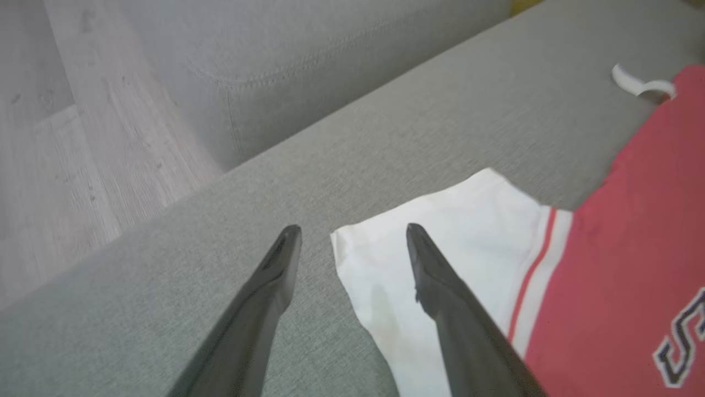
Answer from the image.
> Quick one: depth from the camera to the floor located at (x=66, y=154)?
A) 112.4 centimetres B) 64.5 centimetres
B
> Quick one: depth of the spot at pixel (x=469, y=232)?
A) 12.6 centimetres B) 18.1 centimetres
B
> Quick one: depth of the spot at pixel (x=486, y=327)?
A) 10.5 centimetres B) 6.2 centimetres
B
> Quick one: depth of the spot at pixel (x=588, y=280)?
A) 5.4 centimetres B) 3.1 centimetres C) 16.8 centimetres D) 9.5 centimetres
C
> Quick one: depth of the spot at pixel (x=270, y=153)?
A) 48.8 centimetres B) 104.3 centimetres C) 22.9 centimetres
C
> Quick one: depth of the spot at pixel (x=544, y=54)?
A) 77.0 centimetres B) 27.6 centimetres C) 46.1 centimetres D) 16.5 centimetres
B
